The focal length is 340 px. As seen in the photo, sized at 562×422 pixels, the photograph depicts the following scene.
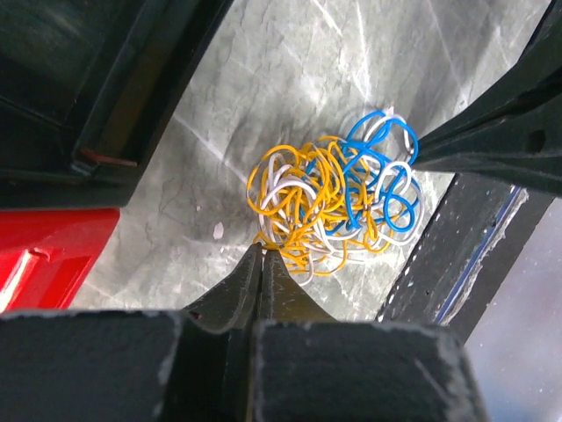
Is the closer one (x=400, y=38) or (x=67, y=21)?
(x=67, y=21)

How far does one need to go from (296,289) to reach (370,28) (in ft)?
0.425

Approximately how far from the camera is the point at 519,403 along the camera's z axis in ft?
1.324

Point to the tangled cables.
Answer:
(334, 198)

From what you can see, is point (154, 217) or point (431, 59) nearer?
point (154, 217)

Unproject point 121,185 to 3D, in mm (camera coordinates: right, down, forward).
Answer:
(-48, -8, 103)

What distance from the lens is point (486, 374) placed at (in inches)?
13.39

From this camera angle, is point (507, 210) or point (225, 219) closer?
point (225, 219)

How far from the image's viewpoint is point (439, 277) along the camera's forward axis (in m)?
0.251

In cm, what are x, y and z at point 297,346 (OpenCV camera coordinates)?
(0.2, 1.3, 3.2)

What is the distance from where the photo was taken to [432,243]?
9.21 inches

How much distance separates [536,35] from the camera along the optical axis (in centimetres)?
20.6

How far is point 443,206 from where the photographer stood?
8.87 inches

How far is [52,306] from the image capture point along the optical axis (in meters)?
0.109

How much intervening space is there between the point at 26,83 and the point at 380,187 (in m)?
0.139

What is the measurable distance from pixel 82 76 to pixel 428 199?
194mm

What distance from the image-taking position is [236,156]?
0.154 metres

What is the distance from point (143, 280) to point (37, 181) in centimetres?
8.9
